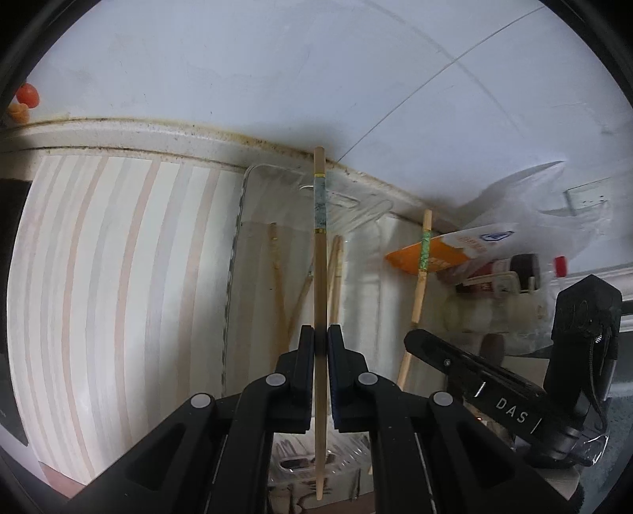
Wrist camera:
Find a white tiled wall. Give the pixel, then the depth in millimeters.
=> (317,71), 146 millimetres
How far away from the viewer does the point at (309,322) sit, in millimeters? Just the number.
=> 283
